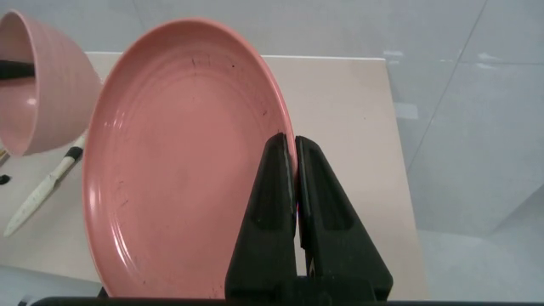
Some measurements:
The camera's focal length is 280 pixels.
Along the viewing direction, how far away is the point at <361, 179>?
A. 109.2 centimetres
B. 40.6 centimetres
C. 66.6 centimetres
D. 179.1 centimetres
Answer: B
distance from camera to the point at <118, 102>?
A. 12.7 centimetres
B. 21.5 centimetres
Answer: B
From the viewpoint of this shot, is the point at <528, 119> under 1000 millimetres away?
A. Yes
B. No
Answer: A
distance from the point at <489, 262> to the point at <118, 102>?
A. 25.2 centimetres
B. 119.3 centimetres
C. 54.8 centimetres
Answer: B
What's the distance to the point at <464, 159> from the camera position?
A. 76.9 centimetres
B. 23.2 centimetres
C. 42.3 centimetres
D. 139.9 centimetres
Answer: A
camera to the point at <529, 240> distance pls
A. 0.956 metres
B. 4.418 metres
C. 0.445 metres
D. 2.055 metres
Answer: A
